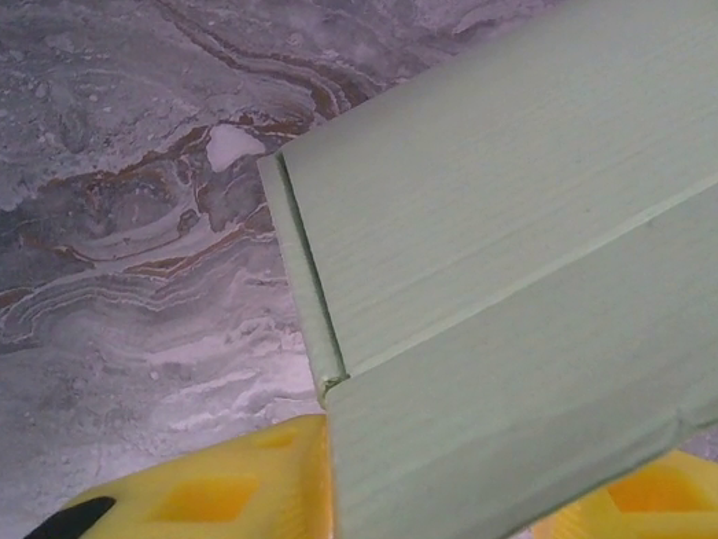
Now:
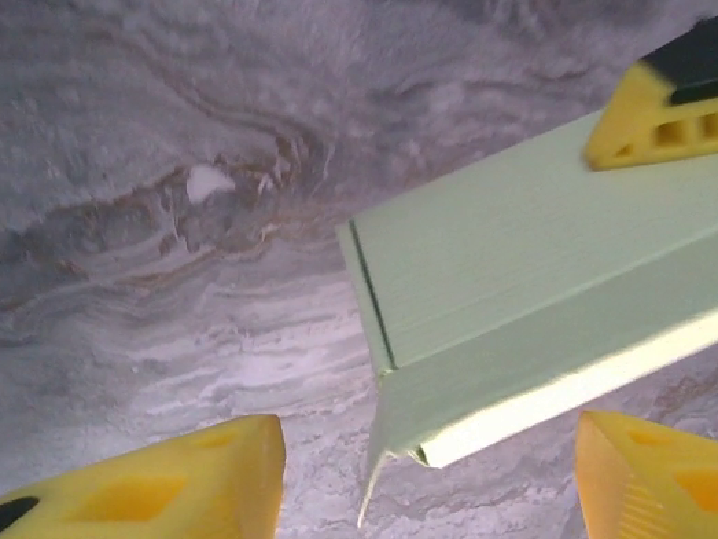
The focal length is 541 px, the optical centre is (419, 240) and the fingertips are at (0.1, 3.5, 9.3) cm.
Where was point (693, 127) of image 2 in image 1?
out of view
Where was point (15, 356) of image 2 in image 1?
[11, 363]
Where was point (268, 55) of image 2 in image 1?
out of view
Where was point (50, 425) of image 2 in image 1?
[55, 445]
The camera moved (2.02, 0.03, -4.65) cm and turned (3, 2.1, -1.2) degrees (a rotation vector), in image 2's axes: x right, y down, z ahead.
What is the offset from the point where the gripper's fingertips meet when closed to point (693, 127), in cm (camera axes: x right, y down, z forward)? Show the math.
Same point in image 1: out of view, so can't triangulate
Depth by eye ≈ 17.0 cm
Right of the camera = (x - centre x) * depth / focal length = (693 - 419) * 17.0 / 541 = 8.6 cm
Down from the camera = (y - centre y) * depth / focal length = (127 - 240) * 17.0 / 541 = -3.6 cm
From the fingertips = (right, down, depth) - fingertips = (8.6, -3.6, 17.0) - (0.1, 3.5, 9.3) = (8.5, -7.1, 7.7) cm
Between the fingers? no
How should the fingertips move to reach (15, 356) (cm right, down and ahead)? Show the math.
Same point in image 1: (11, 363)
Lens distortion: small
With the camera's turn undone = (11, 363) rotated by (-3, -2.1, 1.2) degrees = (-30, 388)
Parallax in x = -30 - 15 = -45 px
Pixels from centre = -30 - 419 = -449 px
Depth = (focal length * move right - pixels from centre * move ahead) / parallax = (541 * 2.02 - (-449) * (-4.65)) / (-45) = (1092.82 - 2087.85) / (-45) = -995.03 / (-45) = 22.1 cm
Right of the camera ≈ -16.8 cm
Down from the camera ≈ 4.9 cm
From the fingertips = (right, down, depth) - fingertips = (-16.8, 4.9, 22.1) - (0.1, 3.5, 9.3) = (-16.9, 1.4, 12.8) cm
Between the fingers? no
